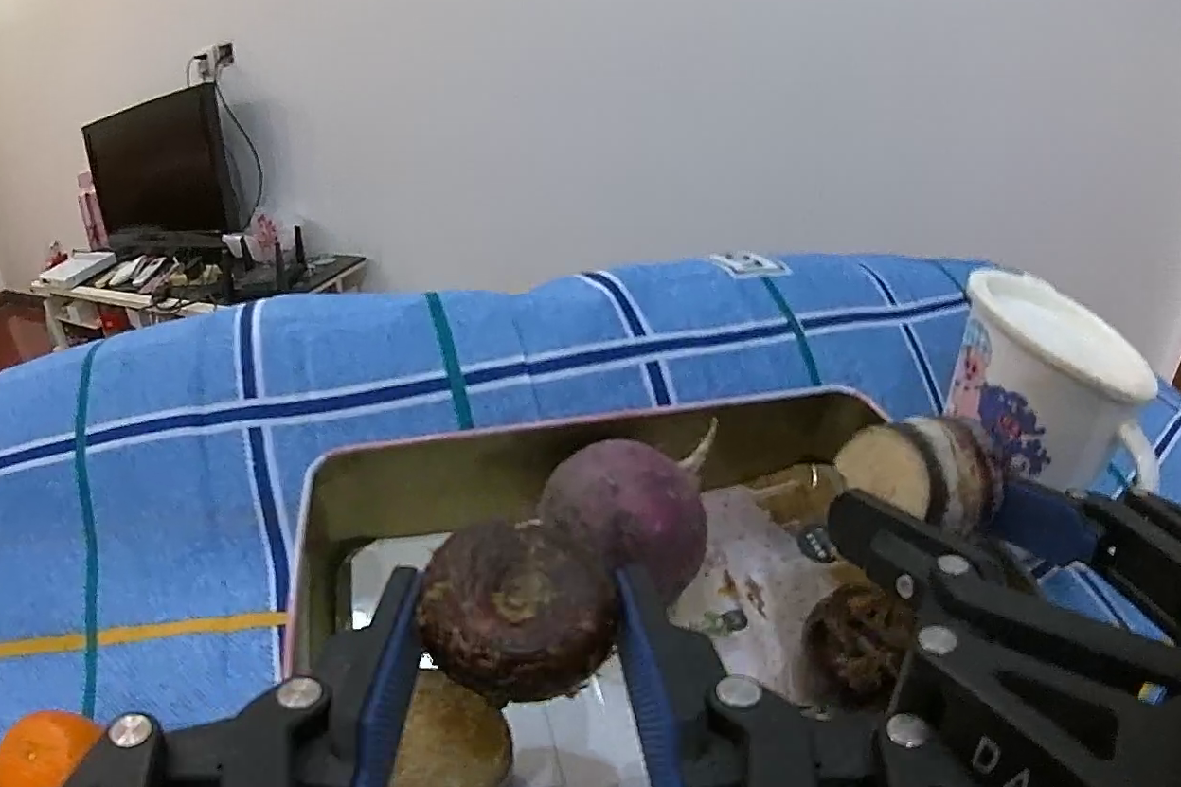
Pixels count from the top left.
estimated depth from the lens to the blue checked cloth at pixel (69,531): 17 cm
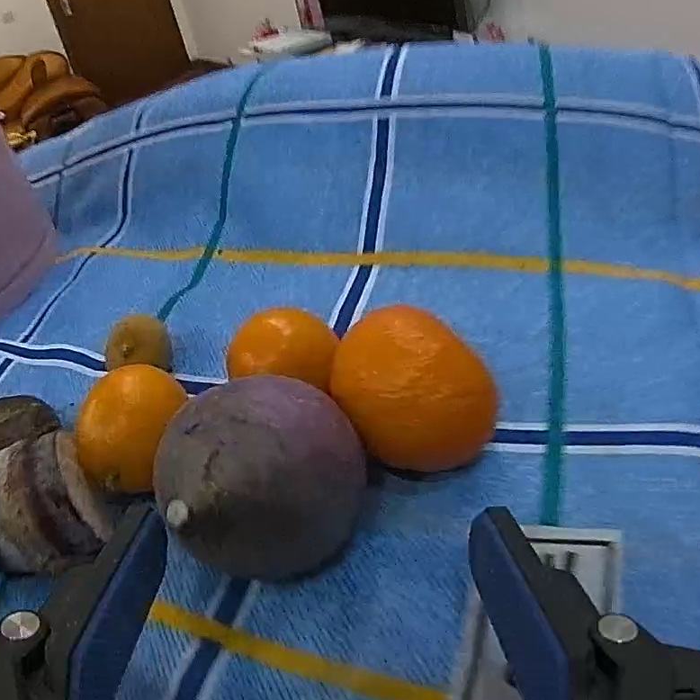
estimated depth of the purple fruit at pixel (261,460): 11 cm
